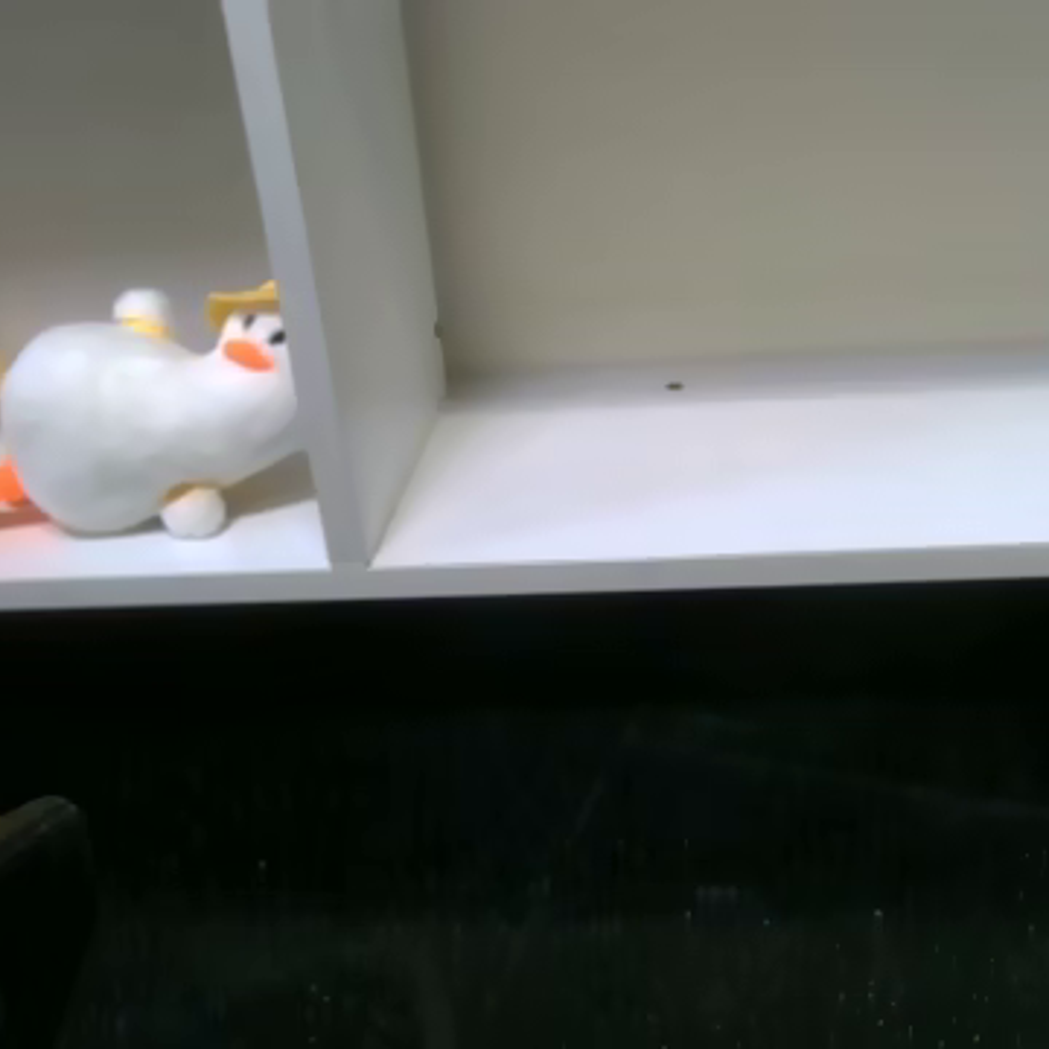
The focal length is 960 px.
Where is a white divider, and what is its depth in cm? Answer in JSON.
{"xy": [316, 48], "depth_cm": 28.5}
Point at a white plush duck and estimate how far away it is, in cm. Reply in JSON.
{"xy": [150, 421], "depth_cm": 32.9}
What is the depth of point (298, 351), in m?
0.284
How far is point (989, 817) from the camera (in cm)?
31.9
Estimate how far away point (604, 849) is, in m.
0.319
